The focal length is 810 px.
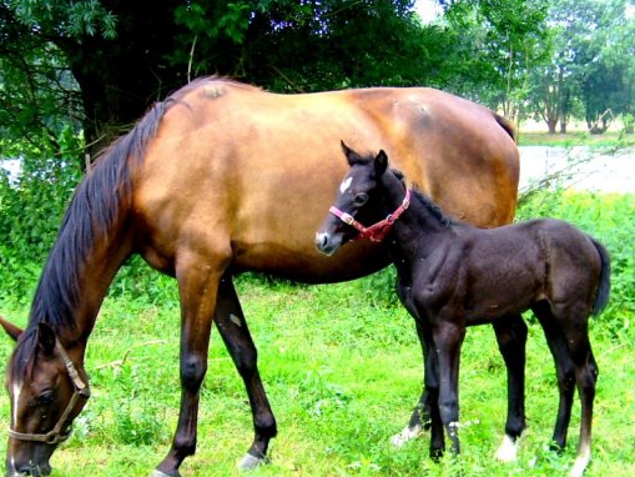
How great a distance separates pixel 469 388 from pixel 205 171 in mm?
2665

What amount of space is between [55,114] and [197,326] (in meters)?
6.03

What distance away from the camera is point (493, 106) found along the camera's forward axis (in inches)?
447

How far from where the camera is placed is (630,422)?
4912mm

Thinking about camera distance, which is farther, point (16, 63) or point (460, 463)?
point (16, 63)

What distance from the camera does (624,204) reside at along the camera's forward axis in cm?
990

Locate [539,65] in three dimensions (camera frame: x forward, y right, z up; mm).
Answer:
(10269, 2821, 2195)

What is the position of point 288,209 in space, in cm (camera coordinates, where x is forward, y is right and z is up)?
(451, -16, 16)

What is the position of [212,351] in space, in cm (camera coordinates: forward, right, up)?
(667, -86, -93)

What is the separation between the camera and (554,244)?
418cm

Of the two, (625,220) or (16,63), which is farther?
(16,63)

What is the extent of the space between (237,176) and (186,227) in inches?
16.1

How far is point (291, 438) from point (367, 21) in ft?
18.0

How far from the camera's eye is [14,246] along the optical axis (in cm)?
872

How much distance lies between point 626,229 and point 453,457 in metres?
4.31

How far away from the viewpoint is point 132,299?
26.9ft

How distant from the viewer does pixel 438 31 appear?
977 centimetres

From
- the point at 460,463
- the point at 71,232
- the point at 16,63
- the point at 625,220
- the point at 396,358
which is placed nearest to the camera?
the point at 460,463

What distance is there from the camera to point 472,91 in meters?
10.8

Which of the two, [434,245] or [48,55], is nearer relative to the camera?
[434,245]

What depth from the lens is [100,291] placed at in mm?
4474

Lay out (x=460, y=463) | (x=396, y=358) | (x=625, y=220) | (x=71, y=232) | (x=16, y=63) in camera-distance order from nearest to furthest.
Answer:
(x=460, y=463) → (x=71, y=232) → (x=396, y=358) → (x=625, y=220) → (x=16, y=63)

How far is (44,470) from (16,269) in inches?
174
